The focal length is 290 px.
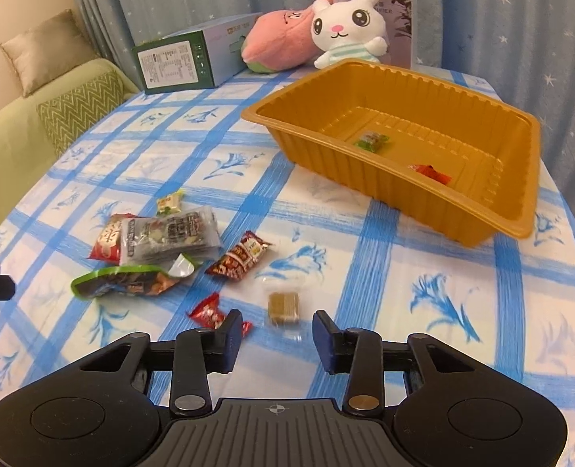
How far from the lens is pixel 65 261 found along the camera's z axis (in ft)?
0.87

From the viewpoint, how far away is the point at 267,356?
0.602 feet

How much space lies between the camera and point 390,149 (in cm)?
31.3

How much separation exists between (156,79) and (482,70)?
2.428 feet

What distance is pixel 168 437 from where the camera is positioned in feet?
0.14

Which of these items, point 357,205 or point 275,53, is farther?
point 275,53

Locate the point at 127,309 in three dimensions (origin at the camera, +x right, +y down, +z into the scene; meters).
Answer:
(-0.134, 0.063, 0.218)

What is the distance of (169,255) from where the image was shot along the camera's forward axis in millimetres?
220

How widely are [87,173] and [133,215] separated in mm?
196

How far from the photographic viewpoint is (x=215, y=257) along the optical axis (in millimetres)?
236

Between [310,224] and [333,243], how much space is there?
2.9 centimetres

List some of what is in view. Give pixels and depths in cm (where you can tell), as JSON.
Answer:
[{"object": "table", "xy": [416, 257], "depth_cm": 22.1}, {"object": "orange tray", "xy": [487, 226]}, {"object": "brown square snack", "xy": [284, 308], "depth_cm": 19.5}]

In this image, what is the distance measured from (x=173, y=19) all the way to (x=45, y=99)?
66.5cm

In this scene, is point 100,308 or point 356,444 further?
point 100,308

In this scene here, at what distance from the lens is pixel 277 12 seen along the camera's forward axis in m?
0.48

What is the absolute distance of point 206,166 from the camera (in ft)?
1.11

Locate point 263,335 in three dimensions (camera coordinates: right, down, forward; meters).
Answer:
(-0.016, 0.069, 0.194)

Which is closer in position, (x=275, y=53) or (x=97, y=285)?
(x=97, y=285)
